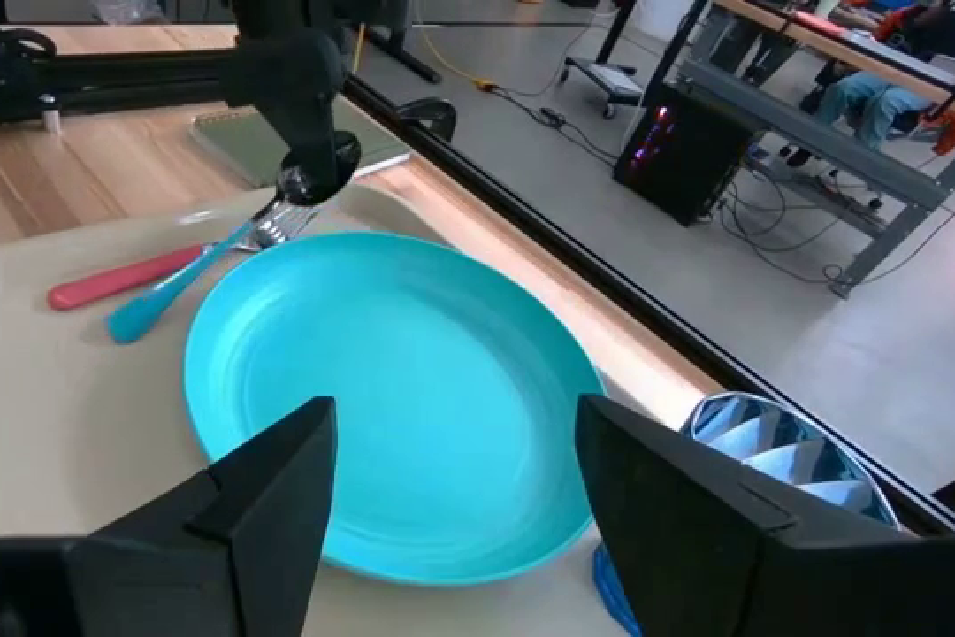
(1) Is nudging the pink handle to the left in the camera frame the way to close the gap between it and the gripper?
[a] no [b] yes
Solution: [a]
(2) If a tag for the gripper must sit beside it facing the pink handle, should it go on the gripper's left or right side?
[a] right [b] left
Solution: [b]
